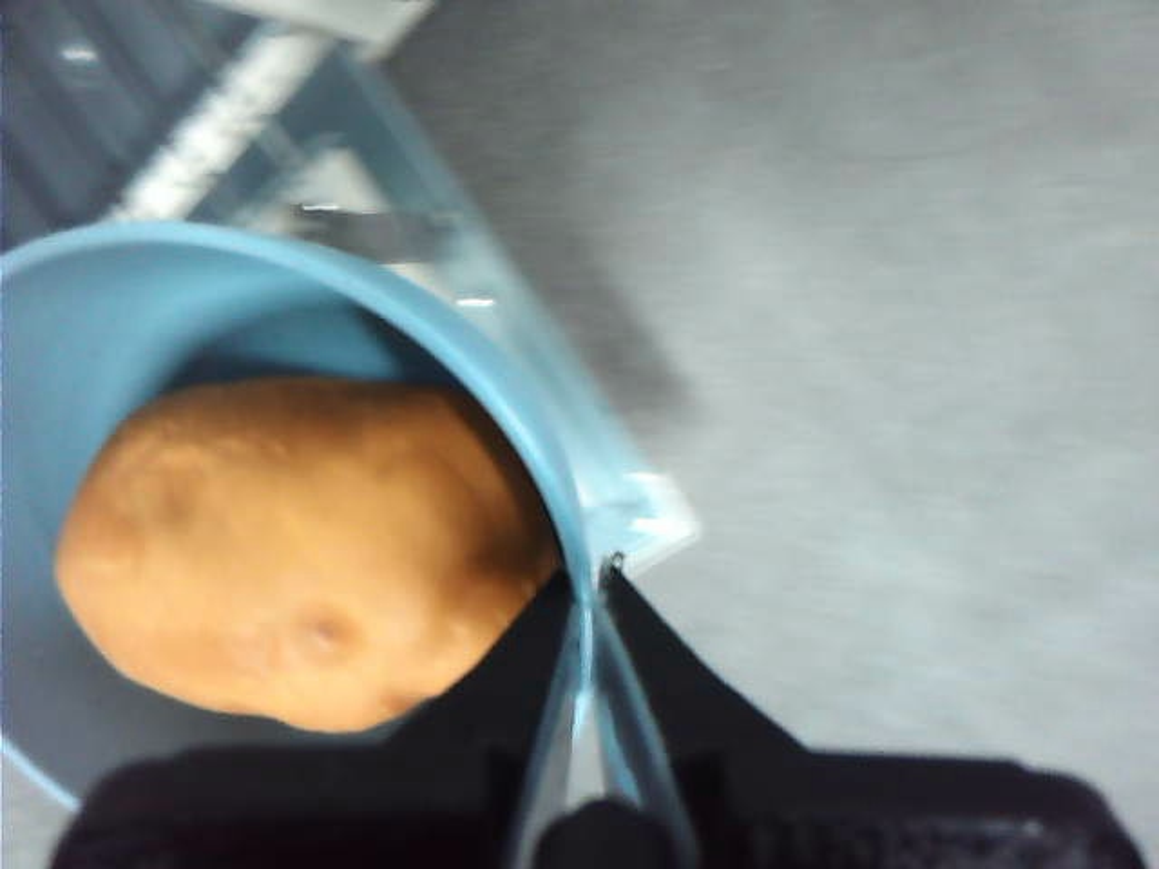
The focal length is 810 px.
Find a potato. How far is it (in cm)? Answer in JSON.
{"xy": [299, 545], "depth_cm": 12.3}
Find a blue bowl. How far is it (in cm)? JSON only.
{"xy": [274, 292], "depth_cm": 13.9}
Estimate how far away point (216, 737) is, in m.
0.155
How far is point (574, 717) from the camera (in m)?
0.115
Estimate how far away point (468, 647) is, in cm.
12.3
